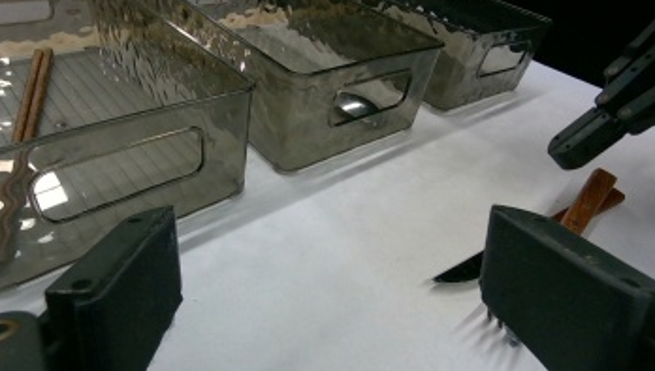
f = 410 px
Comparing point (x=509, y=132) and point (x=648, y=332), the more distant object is point (x=509, y=132).
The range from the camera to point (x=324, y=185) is 29.0 centimetres.
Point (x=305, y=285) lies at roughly 22.0 centimetres from the camera.
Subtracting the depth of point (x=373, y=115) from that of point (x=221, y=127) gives -10.0 centimetres.
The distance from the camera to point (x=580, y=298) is 7.1 centimetres.
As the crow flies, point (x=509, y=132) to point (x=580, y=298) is 36.4 centimetres.
